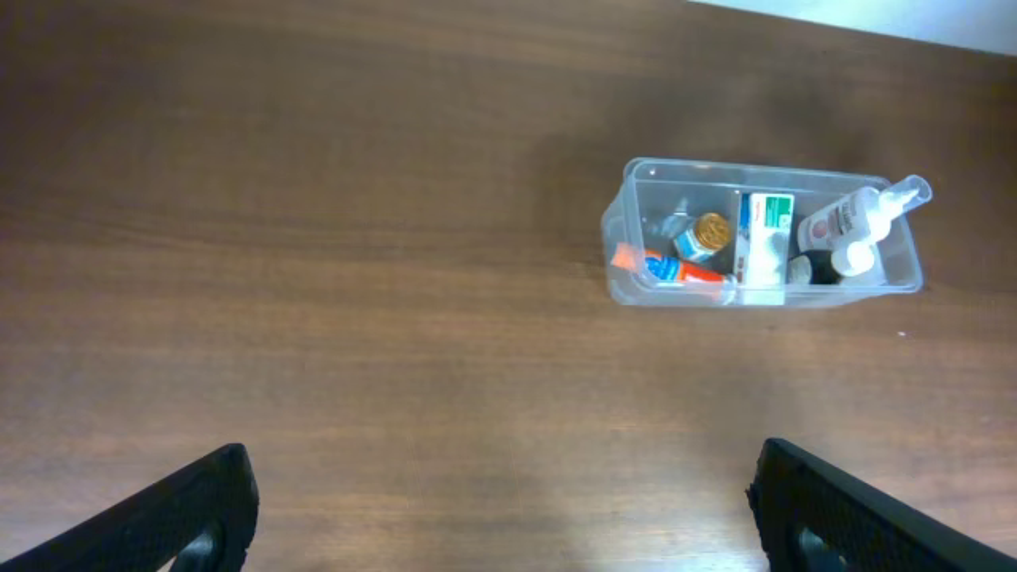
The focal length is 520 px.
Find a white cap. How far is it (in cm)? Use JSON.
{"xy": [852, 259], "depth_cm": 50.1}
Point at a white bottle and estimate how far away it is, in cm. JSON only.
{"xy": [849, 221], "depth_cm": 56.4}
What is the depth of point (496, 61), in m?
0.630
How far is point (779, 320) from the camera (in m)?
0.595
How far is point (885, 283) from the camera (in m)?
0.533
